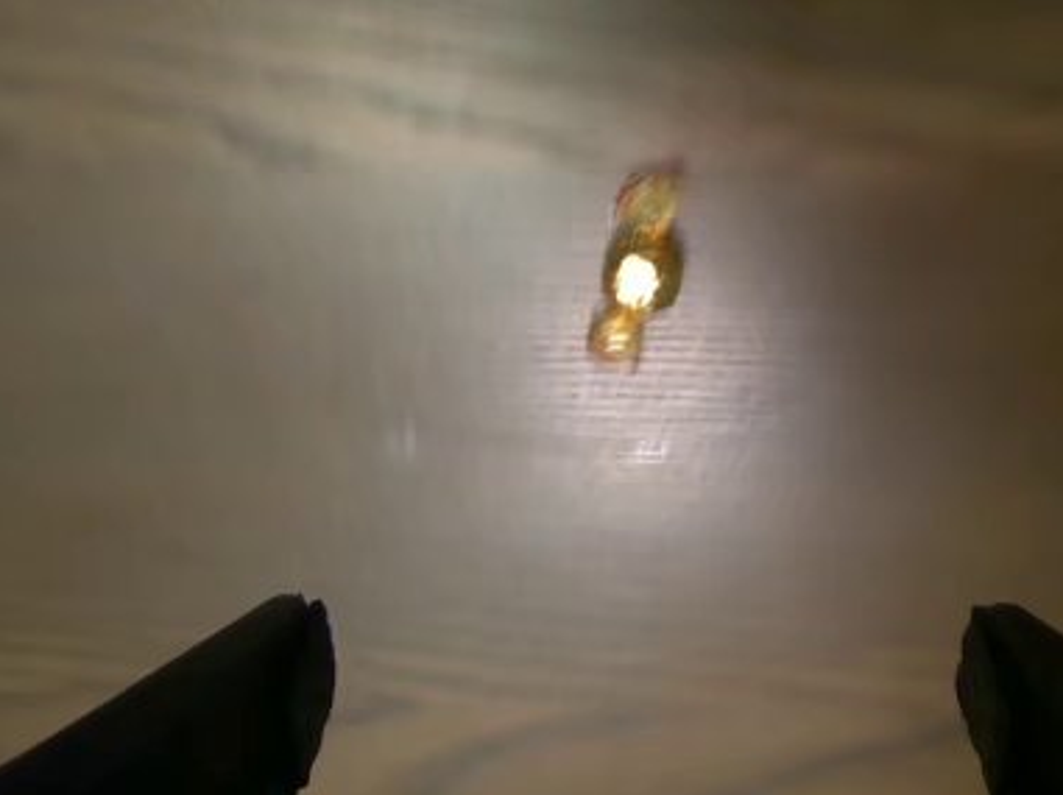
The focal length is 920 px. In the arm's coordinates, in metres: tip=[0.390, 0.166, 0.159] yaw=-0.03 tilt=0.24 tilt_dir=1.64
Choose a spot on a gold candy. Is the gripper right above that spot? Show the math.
Gold candy: pixel (637, 297)
Spot straight below the gripper: (680, 281)
Gap right in the image ~ -0.013 m
Gap up in the image ~ -0.003 m
Image right, in the arm's axes = (cos(yaw), sin(yaw)) = (cos(-0.03), sin(-0.03)) = (1.000, -0.030)
Image up, in the arm's axes = (-sin(yaw), cos(yaw)) = (0.030, 1.000)
Move = gap right * image right + gap up * image up = -0.013 * (1.000, -0.030) + (-0.003) * (0.030, 1.000) = (-0.013, -0.003) m
Goal = tip + move = (0.390, 0.166) + (-0.013, -0.003) = (0.377, 0.163) m
Length of the move = sqrt((-0.013)**2 + (-0.003)**2) = 0.013 m
Lined up (within 0.02 m)? 0.013 < 0.02, so yes
